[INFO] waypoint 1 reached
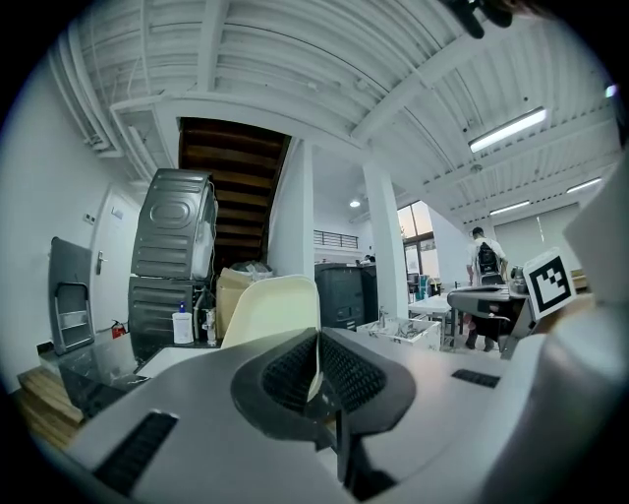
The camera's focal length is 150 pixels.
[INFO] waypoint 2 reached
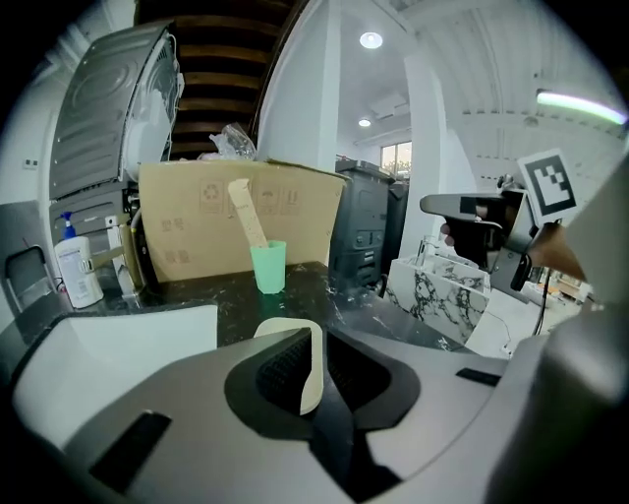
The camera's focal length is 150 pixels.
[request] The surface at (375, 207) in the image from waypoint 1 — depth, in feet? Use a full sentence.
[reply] The photo places the surface at (375, 207) in the image from waypoint 1 at a depth of 5.1 feet.
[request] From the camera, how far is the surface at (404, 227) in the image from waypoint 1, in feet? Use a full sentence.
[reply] Seen from the camera, the surface at (404, 227) in the image from waypoint 1 lies at a depth of 17.1 feet.
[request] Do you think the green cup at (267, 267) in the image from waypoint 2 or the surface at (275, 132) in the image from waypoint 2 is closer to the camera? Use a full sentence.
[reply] The green cup at (267, 267) in the image from waypoint 2 and the surface at (275, 132) in the image from waypoint 2 differ in depth, and the closer of them is the green cup at (267, 267) in the image from waypoint 2.
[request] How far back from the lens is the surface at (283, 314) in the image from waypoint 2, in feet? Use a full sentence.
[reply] The photo places the surface at (283, 314) in the image from waypoint 2 at a depth of 0.7 feet.
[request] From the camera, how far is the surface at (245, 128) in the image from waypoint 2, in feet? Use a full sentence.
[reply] The surface at (245, 128) in the image from waypoint 2 is at a depth of 4.4 feet.
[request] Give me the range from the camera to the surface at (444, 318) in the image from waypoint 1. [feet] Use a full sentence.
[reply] The camera sees the surface at (444, 318) in the image from waypoint 1 at a depth of 3.8 feet.
